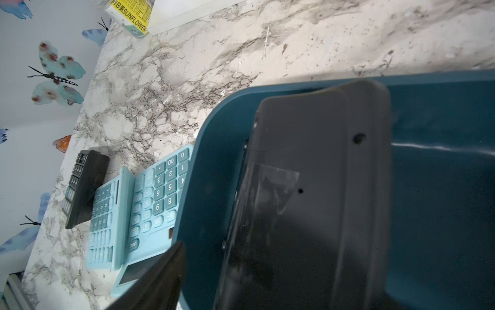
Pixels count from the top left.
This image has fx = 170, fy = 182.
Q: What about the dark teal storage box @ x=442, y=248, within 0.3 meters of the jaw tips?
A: yes
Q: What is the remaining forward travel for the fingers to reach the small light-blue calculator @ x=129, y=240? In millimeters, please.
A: 92 millimeters
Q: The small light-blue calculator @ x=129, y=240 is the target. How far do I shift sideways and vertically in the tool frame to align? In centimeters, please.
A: 15.7 centimeters to the left, 10.8 centimeters down
